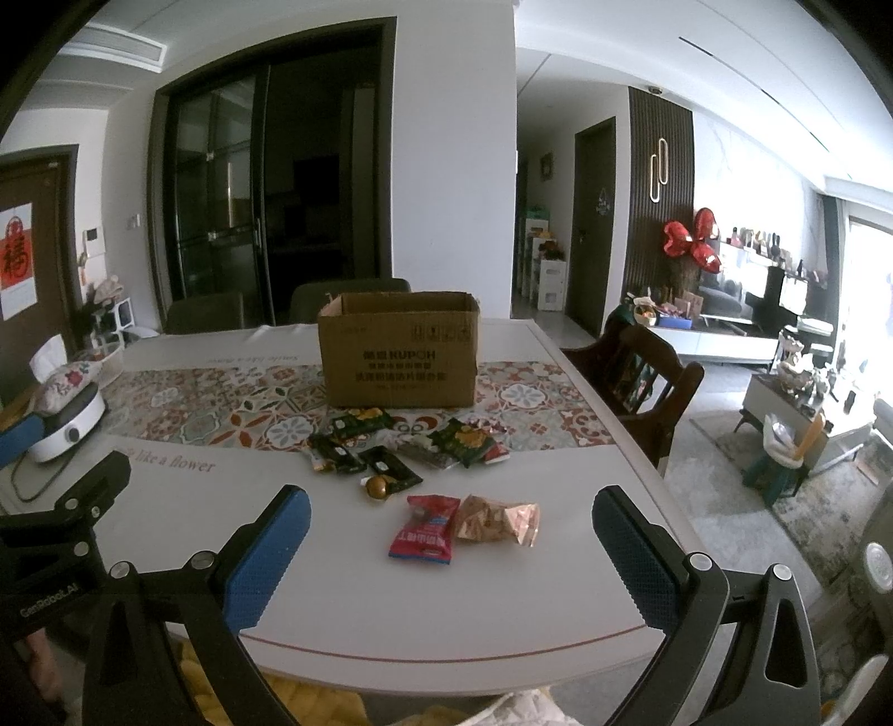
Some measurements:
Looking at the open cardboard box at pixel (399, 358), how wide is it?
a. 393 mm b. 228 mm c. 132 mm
b. 228 mm
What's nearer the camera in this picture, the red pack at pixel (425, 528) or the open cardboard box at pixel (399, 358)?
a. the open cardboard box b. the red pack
b. the red pack
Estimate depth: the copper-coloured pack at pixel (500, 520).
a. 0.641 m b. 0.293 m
b. 0.293 m
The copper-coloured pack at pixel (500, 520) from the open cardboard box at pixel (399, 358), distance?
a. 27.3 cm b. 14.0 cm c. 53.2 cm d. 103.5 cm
a. 27.3 cm
